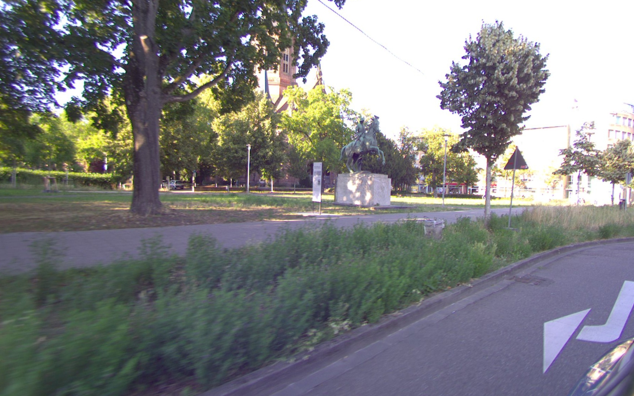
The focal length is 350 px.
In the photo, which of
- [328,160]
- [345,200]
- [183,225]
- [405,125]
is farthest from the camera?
[405,125]

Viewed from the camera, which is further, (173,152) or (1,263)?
(173,152)

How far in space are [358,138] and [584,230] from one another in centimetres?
1161

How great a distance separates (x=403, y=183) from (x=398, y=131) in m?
10.5

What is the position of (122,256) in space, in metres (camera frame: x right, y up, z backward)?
(-3.19, -0.91, -5.79)

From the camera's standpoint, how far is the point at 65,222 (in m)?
8.87

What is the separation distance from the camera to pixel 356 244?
22.5 ft

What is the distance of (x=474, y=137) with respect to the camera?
434 inches

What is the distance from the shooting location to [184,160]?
35548mm

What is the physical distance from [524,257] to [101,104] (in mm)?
17252

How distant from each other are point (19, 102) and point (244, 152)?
26487 millimetres

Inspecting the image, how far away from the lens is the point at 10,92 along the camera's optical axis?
12.4 metres

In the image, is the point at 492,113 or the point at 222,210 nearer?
the point at 492,113

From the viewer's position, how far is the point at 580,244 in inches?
401

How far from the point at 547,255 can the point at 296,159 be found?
139ft

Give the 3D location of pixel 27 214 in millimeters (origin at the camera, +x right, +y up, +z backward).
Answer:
(-8446, -456, -10307)

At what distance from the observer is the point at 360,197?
19824 mm

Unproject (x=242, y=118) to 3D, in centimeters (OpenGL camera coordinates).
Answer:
(-843, 863, -3959)

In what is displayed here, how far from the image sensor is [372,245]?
681 centimetres

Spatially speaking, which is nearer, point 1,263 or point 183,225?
point 1,263

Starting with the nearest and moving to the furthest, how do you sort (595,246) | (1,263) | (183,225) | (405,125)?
1. (1,263)
2. (183,225)
3. (595,246)
4. (405,125)

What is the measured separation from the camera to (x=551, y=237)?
8.85 metres

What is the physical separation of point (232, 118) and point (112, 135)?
28.1 metres
